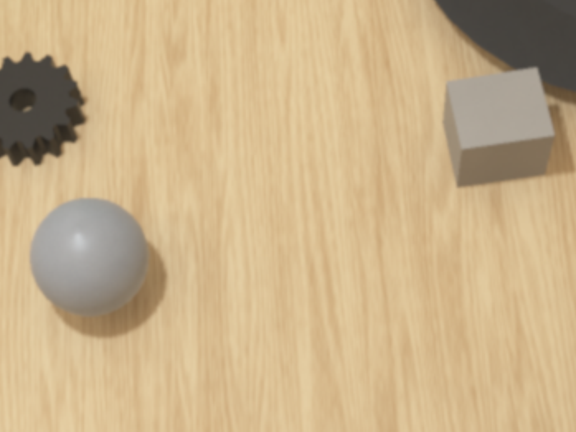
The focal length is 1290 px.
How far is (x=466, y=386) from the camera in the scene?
59.9 cm

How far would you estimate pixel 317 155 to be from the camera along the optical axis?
0.658 metres

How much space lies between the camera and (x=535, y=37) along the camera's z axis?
667 mm

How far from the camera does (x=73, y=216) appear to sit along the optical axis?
1.928ft
